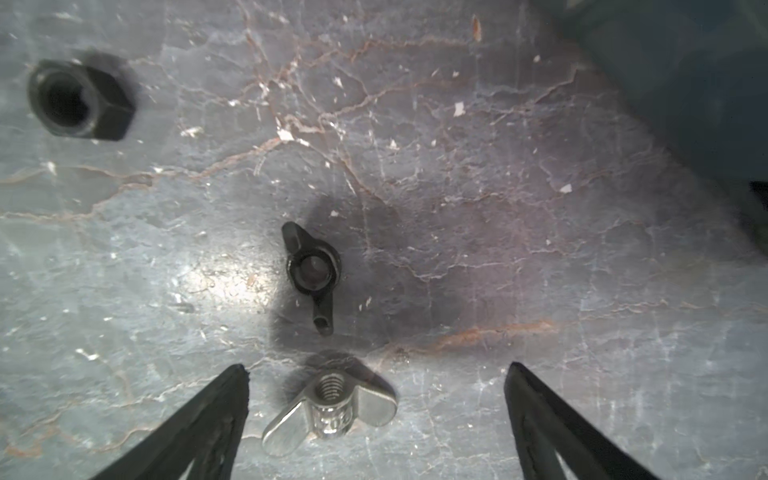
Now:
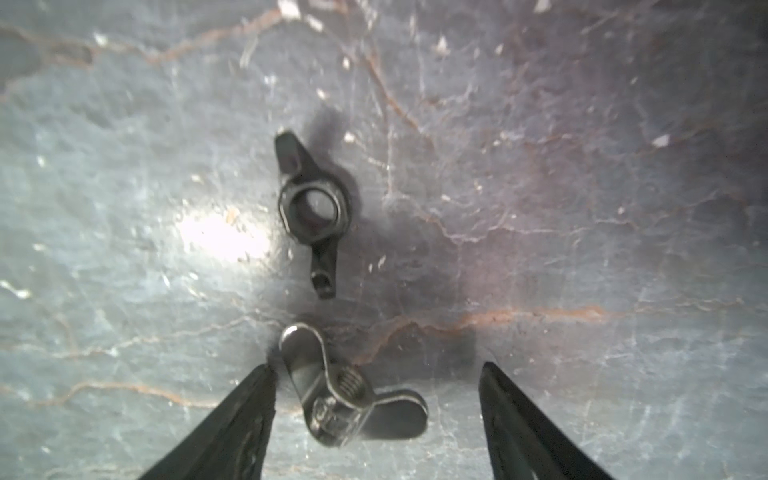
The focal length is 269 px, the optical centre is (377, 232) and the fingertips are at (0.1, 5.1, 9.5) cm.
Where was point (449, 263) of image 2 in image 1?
[421, 297]
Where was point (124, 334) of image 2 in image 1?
[170, 382]
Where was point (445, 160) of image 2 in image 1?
[406, 221]
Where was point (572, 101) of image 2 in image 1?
[493, 170]
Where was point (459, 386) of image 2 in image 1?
[445, 399]
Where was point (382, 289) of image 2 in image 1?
[371, 323]
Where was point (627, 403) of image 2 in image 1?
[593, 400]
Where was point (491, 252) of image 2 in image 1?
[453, 285]
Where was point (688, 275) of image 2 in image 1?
[615, 286]
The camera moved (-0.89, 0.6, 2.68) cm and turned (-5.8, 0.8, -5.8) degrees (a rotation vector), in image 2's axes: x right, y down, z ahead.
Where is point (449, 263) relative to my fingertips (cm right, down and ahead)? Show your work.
In image 1: (421, 297)
Lens distortion: small
Without the rotation = (421, 297) rotated by (5.8, -0.8, 5.8) degrees = (411, 273)
Shift in x = 411 - 449 = -38 px
Pixels from centre = 411 - 377 = 34 px
Depth = (focal length × move right - pixels from centre × move ahead) / shift = (269 × (-0.89) - 34 × 2.68) / (-38) = (-239.41 - 91.12) / (-38) = -330.53 / (-38) = 8.7 cm
Right of the camera = (x - centre x) × depth / focal length = (449 - 377) × 8.7 / 269 = 2.3 cm
Down from the camera = (y - centre y) × depth / focal length = (263 - 232) × 8.7 / 269 = 1.0 cm
Offset = (right, down, depth) - fingertips = (2.3, 1.0, 8.7) - (0.1, 5.1, 9.5) = (2.2, -4.1, -0.8) cm
Between the fingers? no
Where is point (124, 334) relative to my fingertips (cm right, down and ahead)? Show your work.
In image 1: (170, 382)
Lens distortion: small
Without the rotation = (170, 382) rotated by (5.8, -0.8, 5.8) degrees = (161, 329)
Shift in x = 161 - 124 = 37 px
Pixels from centre = 161 - 377 = -216 px
Depth = (focal length × move right - pixels from centre × move ahead) / shift = (269 × (-0.89) - (-216) × 2.68) / 37 = (-239.41 - (-578.88)) / 37 = 339.47 / 37 = 9.2 cm
Right of the camera ≈ -8.7 cm
Down from the camera ≈ 3.3 cm
Offset = (right, down, depth) - fingertips = (-8.7, 3.3, 9.2) - (0.1, 5.1, 9.5) = (-8.8, -1.8, -0.3) cm
Between the fingers? no
